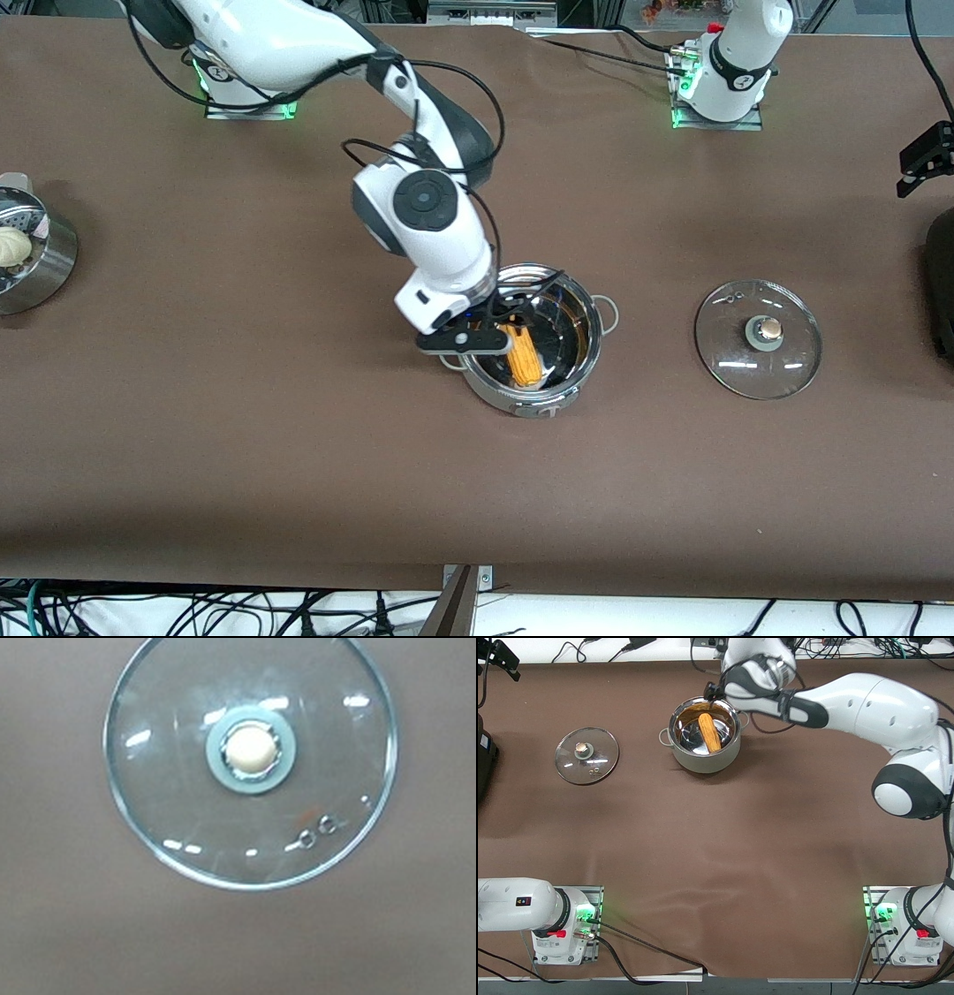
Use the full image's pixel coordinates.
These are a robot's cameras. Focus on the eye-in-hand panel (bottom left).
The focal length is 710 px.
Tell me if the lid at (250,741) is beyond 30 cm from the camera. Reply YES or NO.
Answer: YES
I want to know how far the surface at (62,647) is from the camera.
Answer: approx. 58.1 cm
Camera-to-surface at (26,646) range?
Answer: approx. 58.2 cm
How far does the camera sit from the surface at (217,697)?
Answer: approx. 58.5 cm
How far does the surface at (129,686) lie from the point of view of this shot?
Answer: approx. 58.5 cm
